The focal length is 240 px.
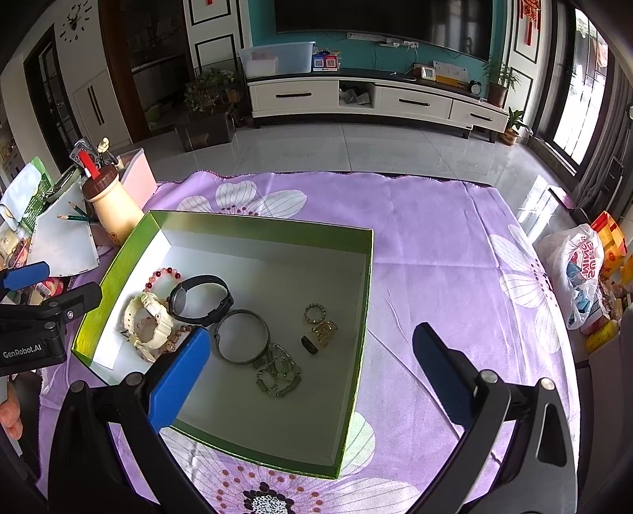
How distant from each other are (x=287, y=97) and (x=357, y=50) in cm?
67.8

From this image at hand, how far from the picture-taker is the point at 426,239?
30.8 centimetres

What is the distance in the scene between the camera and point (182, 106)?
235.7 cm

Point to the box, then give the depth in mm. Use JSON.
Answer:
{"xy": [261, 229], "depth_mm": 248}

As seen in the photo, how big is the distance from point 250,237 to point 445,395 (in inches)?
9.33

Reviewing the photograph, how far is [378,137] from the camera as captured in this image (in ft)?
4.729

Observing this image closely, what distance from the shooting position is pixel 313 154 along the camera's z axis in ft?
4.293

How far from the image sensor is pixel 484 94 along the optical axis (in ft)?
4.342

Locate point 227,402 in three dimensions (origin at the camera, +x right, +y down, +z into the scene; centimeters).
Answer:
(-8.1, 13.8, 19.1)

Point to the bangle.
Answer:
(241, 336)

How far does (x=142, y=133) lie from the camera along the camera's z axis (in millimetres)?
1874

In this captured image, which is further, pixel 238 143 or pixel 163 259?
pixel 238 143

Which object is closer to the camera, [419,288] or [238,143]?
[419,288]

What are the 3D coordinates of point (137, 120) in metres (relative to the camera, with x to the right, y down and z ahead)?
(-1.825, -1.418, 1.742)

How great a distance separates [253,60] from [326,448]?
5.882 feet

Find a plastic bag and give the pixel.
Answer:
[578,273]

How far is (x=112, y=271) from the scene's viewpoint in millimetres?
209

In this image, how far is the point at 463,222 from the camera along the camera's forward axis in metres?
0.327

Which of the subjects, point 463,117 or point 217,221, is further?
point 463,117

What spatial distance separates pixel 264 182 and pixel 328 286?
228mm
